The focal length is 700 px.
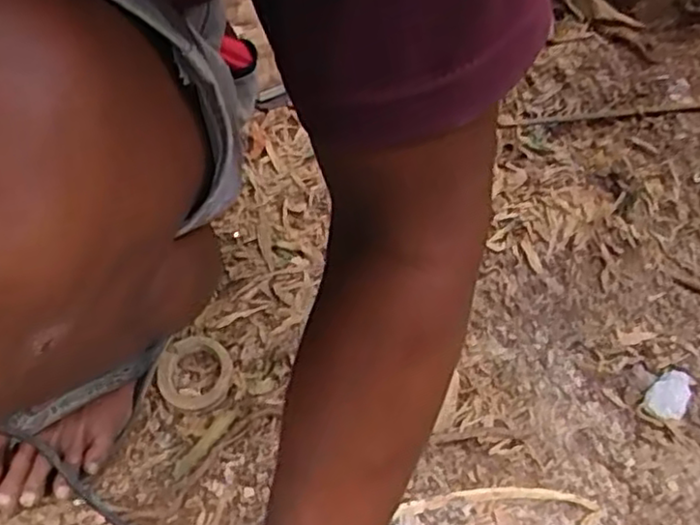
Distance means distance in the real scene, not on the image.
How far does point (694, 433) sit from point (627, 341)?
9.1 centimetres

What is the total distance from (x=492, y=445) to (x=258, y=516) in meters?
0.20

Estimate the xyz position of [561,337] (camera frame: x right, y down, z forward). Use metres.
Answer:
(0.190, 0.068, 0.645)

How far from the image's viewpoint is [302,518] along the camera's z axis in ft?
1.11

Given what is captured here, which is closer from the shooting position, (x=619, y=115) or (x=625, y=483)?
(x=625, y=483)

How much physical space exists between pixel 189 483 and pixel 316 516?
260 mm

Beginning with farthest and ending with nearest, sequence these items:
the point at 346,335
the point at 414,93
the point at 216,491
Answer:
the point at 216,491 > the point at 346,335 > the point at 414,93

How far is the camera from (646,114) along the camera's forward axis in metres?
0.75

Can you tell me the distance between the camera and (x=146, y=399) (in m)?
0.60

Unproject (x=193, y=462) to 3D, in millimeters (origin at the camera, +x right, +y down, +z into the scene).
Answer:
(-128, 163, 565)

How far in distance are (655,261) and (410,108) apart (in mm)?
512

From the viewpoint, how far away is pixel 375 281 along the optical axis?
30.2 centimetres

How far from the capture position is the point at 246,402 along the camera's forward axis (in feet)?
1.97

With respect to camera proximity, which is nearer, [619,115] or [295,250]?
[295,250]

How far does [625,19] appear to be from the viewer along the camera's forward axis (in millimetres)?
783

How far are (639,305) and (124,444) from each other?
47.9 cm

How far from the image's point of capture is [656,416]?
23.48 inches

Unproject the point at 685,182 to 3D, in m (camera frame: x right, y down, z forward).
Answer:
(0.335, -0.081, 0.723)

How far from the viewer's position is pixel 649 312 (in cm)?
66.4

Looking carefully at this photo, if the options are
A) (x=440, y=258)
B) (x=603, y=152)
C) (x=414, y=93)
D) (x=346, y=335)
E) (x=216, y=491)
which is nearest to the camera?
(x=414, y=93)

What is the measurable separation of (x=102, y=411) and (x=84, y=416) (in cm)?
1.5

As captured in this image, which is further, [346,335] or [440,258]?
[346,335]

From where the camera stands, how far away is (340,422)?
12.82 inches
